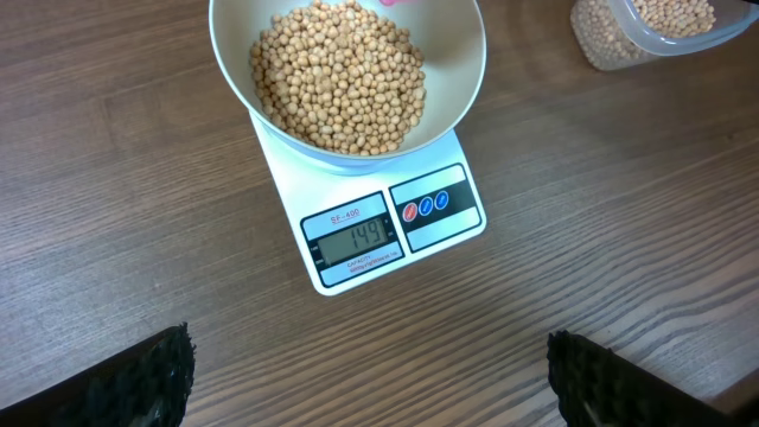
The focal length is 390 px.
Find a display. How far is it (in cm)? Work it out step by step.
Pixel: (364, 236)
Opposite edges: (321, 253), (383, 229)
Span in pixels = sqrt((383 - 321)^2 + (253 - 229)^2) = 66 px
Actual span ≈ 5.1 cm
Depth = focal length * actual span / span in pixels = 390 * 5.1 / 66 = 30.1 cm
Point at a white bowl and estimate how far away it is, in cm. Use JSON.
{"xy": [444, 21], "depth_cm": 27.6}
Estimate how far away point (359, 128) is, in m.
0.269
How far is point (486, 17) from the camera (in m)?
0.377
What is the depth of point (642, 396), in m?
0.067
